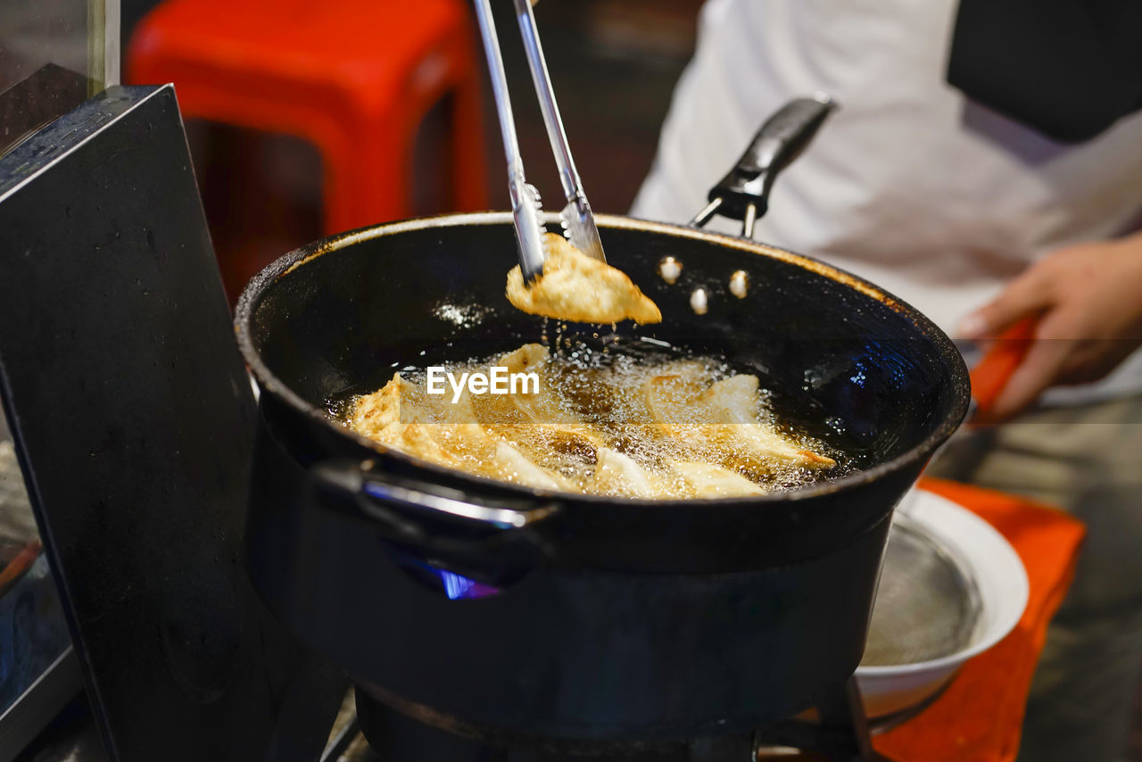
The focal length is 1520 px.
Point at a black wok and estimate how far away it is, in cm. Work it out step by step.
Position in the image: (579, 557)
Endpoints: (253, 476), (893, 505)
Size in pixels = sqrt((893 - 253)^2 + (505 - 476)^2) = 641 px
Physical size: about 27.0 cm
Distance = focal length * physical size / size in pixels = 1520 * 27.0 / 641 = 64.0 cm
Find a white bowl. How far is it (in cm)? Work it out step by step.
Position in the image: (991, 591)
Endpoints: (905, 709), (987, 522)
Size in pixels = sqrt((987 - 905)^2 + (709 - 522)^2) = 204 px
Physical size: about 12.2 cm
Distance = focal length * physical size / size in pixels = 1520 * 12.2 / 204 = 90.9 cm
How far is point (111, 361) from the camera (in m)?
0.71
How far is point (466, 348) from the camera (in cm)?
84.7
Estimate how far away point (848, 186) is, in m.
1.25
